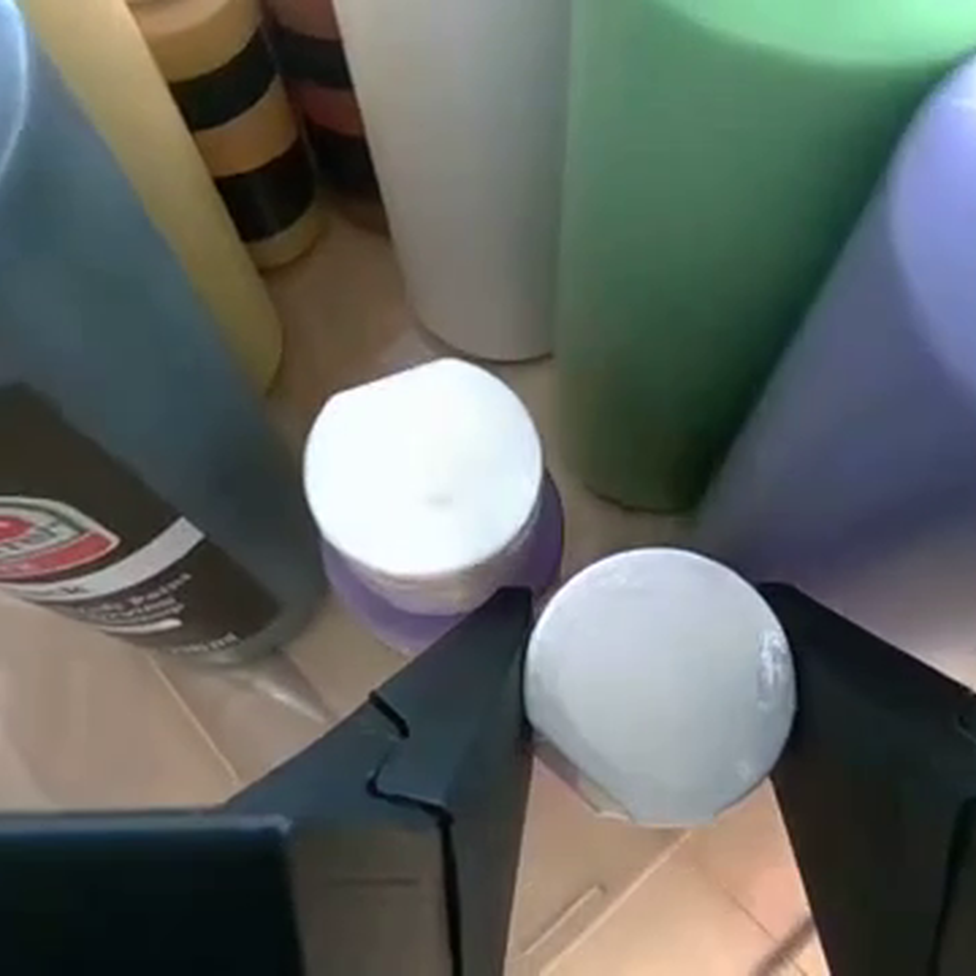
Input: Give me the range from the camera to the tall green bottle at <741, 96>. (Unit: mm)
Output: 88 mm
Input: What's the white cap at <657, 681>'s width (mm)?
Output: 25 mm
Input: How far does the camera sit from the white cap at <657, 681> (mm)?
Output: 86 mm
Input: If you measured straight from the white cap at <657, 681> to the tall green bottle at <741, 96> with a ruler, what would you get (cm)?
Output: 5.9 cm
